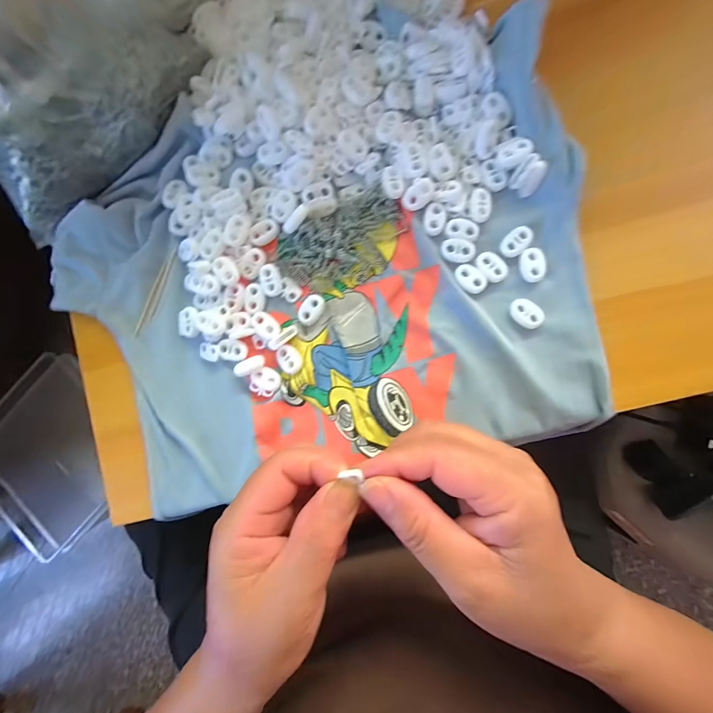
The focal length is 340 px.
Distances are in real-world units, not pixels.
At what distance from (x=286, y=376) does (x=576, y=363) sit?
0.635 feet

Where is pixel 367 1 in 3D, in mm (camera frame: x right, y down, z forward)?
(7, -241, 228)

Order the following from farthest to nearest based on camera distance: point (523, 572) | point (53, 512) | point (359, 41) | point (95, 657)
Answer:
point (95, 657), point (53, 512), point (359, 41), point (523, 572)

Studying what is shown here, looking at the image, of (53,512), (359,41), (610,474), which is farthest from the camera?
(53,512)

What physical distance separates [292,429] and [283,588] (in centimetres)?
10.5

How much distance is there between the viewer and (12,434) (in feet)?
2.427

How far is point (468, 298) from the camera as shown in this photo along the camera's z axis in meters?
0.227

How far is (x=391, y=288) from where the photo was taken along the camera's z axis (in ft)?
0.768

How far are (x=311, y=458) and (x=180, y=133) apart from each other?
0.250m

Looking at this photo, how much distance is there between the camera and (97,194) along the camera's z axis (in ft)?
0.817

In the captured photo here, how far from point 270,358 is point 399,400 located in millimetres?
95

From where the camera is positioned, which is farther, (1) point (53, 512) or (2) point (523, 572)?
(1) point (53, 512)

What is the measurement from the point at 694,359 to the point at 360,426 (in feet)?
0.836

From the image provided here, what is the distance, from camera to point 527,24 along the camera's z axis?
20.3 centimetres

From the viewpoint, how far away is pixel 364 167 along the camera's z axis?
9.08 inches

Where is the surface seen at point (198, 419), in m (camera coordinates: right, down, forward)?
(-0.113, 0.045, 0.241)

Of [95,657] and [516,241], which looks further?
[95,657]

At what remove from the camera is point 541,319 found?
221 millimetres

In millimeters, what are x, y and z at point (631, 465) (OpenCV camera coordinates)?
(357, 141, 437)

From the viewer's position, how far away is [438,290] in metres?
0.230

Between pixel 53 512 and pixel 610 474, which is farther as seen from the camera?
pixel 53 512

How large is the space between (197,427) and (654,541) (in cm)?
58.0

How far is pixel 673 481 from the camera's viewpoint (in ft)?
1.337
